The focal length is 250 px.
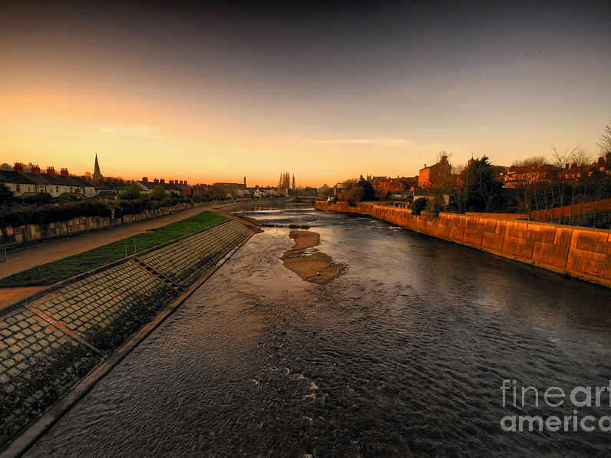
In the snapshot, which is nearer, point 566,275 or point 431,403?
point 431,403

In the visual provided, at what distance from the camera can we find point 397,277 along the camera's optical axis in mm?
20586

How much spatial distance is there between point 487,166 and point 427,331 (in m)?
42.6

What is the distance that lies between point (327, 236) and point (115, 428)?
36.7 metres

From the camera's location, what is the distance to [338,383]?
27.8 ft

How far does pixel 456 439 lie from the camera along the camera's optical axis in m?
6.64

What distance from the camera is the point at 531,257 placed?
23.8 metres

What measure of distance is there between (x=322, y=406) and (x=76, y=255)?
17372 mm

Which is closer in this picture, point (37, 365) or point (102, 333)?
point (37, 365)

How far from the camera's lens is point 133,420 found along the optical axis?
6.67 meters

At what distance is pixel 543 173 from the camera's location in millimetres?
34756

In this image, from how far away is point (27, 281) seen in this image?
34.4 feet

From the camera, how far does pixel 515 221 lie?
2594 cm

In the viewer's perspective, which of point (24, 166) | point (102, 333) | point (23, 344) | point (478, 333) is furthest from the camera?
point (24, 166)

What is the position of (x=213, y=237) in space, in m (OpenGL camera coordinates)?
(-11.41, -1.10, -30.42)

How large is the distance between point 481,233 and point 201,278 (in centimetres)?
3167

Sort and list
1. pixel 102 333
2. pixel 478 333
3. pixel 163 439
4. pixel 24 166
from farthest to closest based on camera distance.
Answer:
pixel 24 166, pixel 478 333, pixel 102 333, pixel 163 439

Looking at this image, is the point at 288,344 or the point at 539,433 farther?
the point at 288,344

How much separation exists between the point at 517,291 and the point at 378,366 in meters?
14.3

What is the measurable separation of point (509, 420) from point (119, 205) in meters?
40.7

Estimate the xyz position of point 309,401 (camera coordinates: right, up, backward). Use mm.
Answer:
(103, -5314, -7676)

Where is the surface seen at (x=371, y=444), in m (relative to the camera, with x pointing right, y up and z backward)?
(1.64, -5.47, -6.38)

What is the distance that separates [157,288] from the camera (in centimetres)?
1441
